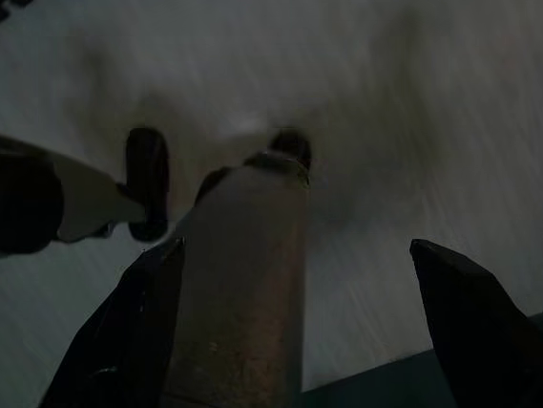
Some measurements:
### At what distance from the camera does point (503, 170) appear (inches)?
21.6 inches

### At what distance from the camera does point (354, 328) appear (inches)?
24.0 inches

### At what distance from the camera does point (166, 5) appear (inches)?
21.8 inches

